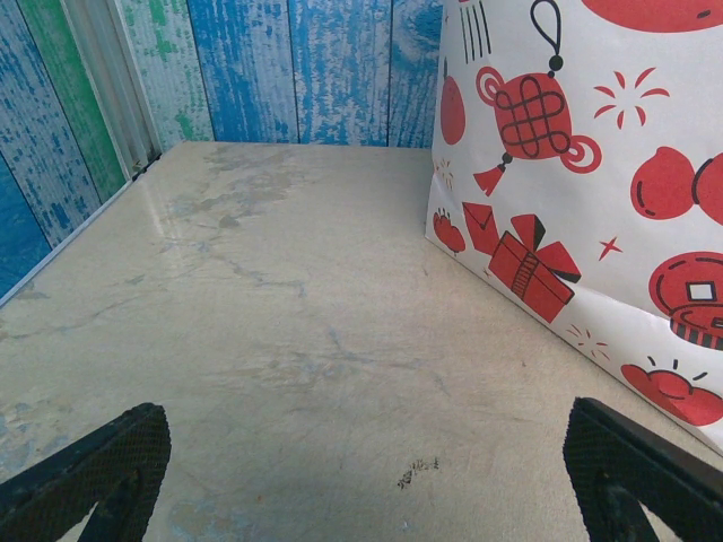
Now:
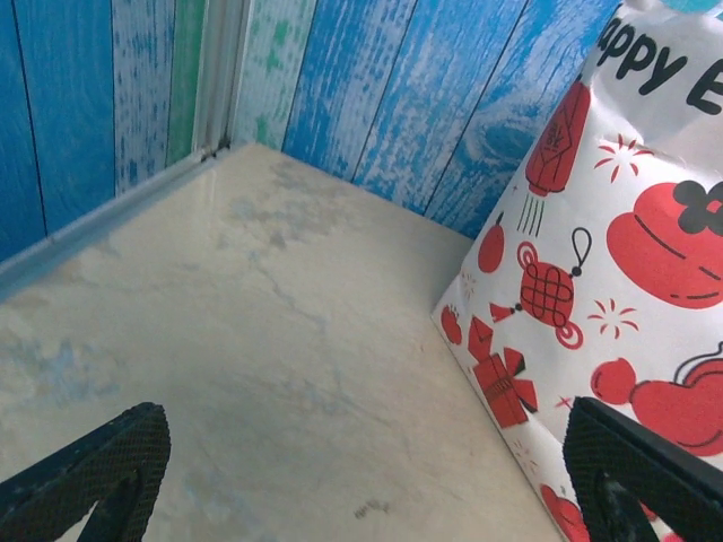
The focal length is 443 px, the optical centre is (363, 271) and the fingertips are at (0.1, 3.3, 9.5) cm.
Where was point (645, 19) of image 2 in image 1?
out of view
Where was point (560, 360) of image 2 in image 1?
[583, 194]
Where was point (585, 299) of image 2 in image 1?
[582, 94]
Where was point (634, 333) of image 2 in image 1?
[665, 102]
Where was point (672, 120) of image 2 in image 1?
out of view
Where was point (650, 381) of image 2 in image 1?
[712, 158]
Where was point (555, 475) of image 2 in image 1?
[635, 346]
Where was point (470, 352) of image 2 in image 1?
[478, 250]
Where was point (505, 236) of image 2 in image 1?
[458, 82]
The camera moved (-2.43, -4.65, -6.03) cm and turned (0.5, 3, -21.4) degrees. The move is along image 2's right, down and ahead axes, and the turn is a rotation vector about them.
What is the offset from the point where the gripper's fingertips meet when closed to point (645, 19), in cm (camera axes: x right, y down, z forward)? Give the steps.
Match in image 1: out of view, so can't triangulate
Depth ≈ 18.8 cm
Right of the camera ≈ 12.2 cm
Down from the camera ≈ -10.9 cm
Offset = (right, down, depth) − fingertips = (12.2, -10.9, 18.8) − (0.1, 3.3, 9.5) = (12.1, -14.2, 9.3) cm
Between the fingers? no
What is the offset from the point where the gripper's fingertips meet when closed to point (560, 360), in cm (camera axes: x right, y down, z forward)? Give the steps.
Match in image 1: (583, 194)
Lens distortion: small
Corrected for the turn = (583, 194) rotated by (-0.5, -3, 21.4) degrees = (567, 279)
Parallax in y = 279 − 360 = -81 px
Pixels from centre = 279 − 271 = 8 px
Depth = (focal length × move down − pixels from centre × move ahead) ÷ parallax = (443 × (-4.65) − 8 × (-6.03)) ÷ (-81) = (-2059.95 − (-48.24)) ÷ (-81) = -2011.71 ÷ (-81) = 24.8 cm
Right of the camera = (x − centre x) × depth ÷ focal length = (560 − 363) × 24.8 ÷ 443 = 11.0 cm
Down from the camera = (y − centre y) × depth ÷ focal length = (360 − 271) × 24.8 ÷ 443 = 5.0 cm
Offset = (right, down, depth) − fingertips = (11.0, 5.0, 24.8) − (0.1, 3.3, 9.5) = (10.9, 1.7, 15.3) cm
Between the fingers? no
